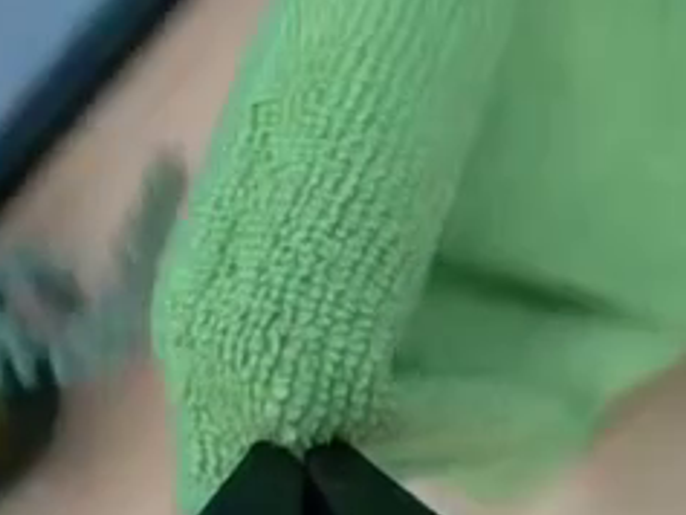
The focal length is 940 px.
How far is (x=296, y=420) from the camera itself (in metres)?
0.10

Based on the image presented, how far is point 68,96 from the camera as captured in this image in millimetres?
418

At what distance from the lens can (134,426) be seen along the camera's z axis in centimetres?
35.8

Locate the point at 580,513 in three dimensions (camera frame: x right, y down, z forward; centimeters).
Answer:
(7.4, 8.2, 30.6)

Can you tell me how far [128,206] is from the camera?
394 mm

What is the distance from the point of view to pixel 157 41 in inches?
16.49

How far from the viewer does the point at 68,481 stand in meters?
0.36

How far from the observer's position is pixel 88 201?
15.83 inches

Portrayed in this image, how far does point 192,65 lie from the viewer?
1.342ft

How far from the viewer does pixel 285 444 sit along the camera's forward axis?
104 millimetres

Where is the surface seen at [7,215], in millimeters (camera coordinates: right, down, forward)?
(-154, -20, 414)

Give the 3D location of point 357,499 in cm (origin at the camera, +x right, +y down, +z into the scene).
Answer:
(0.1, 2.3, 8.8)
